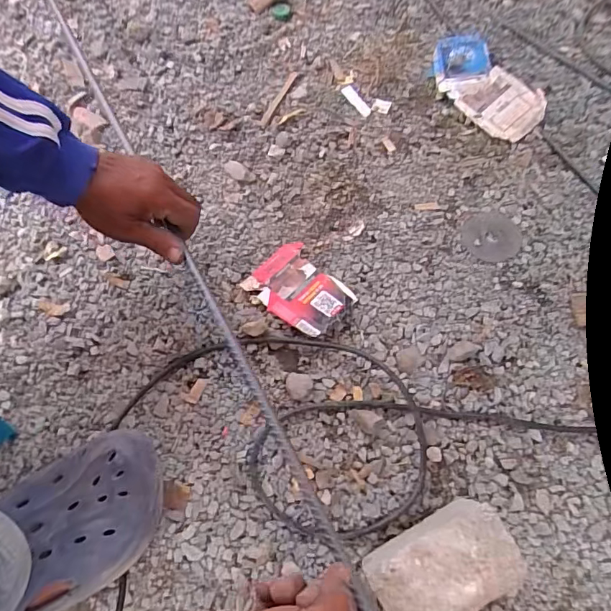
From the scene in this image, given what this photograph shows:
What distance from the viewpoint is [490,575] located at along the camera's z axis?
332 millimetres

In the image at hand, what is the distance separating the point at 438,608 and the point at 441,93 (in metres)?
0.613

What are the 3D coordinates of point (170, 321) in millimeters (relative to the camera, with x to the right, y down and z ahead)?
(-149, 18, 514)

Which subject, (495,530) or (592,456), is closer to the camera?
(495,530)

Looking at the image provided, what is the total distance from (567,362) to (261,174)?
1.370ft

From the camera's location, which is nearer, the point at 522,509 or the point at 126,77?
the point at 522,509

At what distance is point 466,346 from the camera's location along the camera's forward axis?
487 millimetres

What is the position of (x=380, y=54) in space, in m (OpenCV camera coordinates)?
(0.112, -0.373, 0.690)

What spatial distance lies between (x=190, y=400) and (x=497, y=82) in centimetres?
57.8

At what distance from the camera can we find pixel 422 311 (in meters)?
0.509

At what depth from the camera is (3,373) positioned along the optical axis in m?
0.496

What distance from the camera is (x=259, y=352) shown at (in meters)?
0.499

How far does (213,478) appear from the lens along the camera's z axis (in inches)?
17.63

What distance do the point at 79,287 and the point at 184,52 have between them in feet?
1.289

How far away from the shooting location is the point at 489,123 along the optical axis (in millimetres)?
627

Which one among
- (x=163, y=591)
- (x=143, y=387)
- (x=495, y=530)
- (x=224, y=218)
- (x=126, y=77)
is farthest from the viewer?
(x=126, y=77)

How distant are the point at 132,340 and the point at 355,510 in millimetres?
290

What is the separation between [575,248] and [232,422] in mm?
432

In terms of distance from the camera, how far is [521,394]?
46.8 centimetres

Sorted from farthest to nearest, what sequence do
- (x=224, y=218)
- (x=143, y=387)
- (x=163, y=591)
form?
(x=224, y=218) > (x=143, y=387) > (x=163, y=591)

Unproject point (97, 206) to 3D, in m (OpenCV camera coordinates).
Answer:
(-0.179, -0.085, 0.400)

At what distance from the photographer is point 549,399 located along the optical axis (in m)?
0.464
